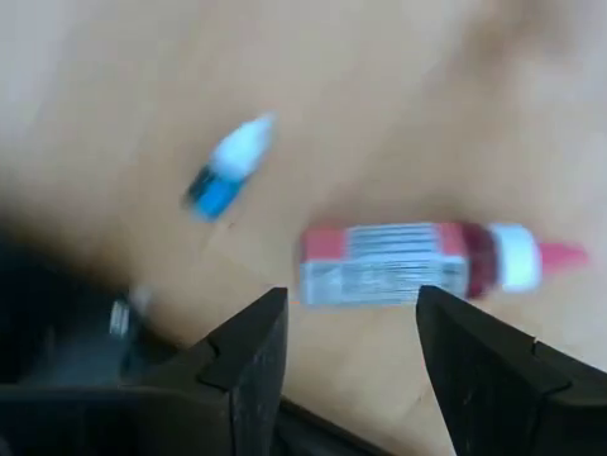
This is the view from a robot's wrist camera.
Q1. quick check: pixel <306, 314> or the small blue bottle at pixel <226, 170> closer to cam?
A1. the small blue bottle at pixel <226, 170>

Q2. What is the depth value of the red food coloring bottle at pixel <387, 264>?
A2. ~17.1 centimeters

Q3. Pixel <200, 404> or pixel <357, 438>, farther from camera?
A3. pixel <357, 438>

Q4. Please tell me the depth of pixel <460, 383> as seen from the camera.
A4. ~7.7 centimeters

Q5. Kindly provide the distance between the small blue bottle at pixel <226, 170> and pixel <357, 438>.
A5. ~16.3 centimeters

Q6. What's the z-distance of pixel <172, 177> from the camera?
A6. ~18.9 centimeters

